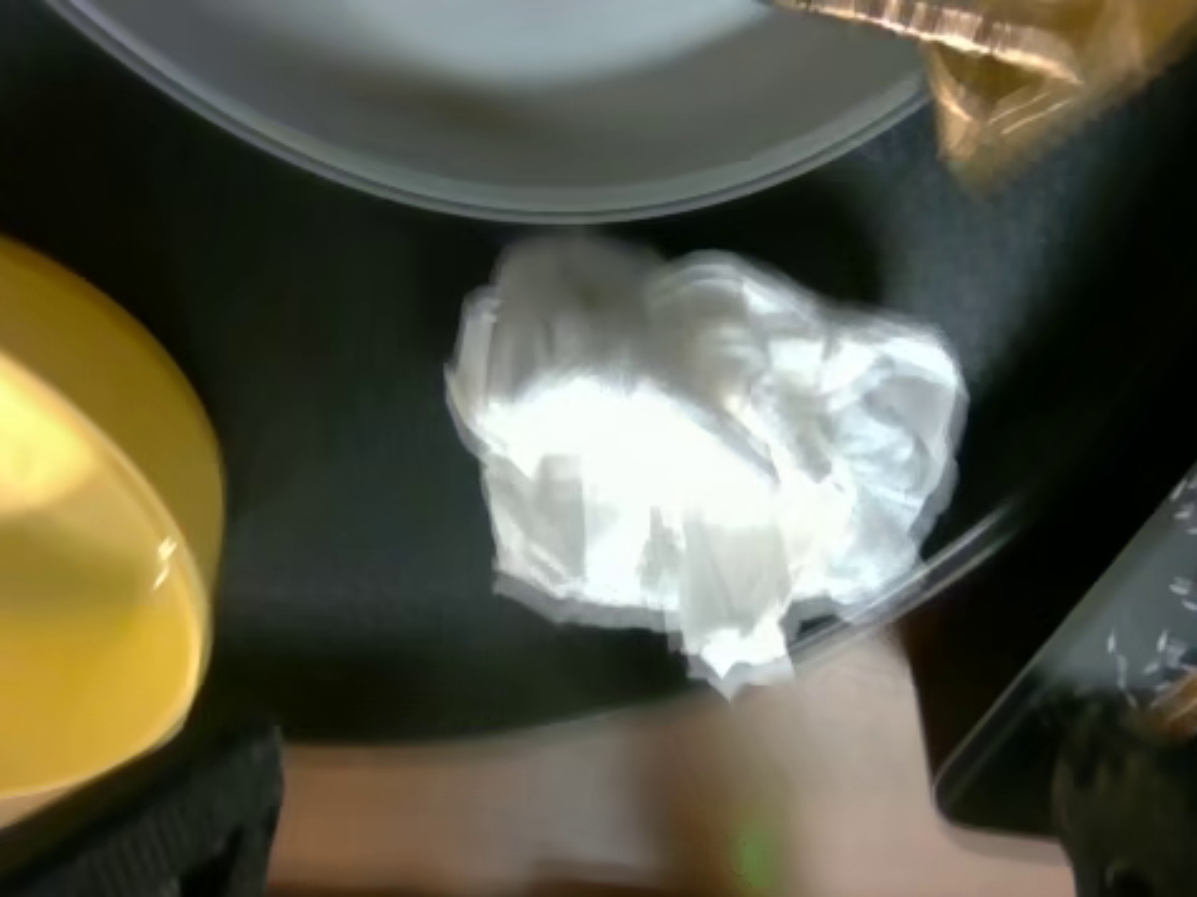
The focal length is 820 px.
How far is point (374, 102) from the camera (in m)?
0.137
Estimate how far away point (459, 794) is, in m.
0.265
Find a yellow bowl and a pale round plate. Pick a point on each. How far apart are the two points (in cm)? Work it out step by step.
Yellow bowl: pixel (41, 444), depth ≈ 17.7 cm
Pale round plate: pixel (560, 112), depth ≈ 14.4 cm
Gap in the image plane ≈ 13.1 cm
Depth gap = 17.7 - 14.4 = 3.3 cm
Straight-line distance = √(gap in the image plane² + depth gap²) = √(13.1² + 3.3²) = 13.5 cm
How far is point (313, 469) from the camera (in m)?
0.189
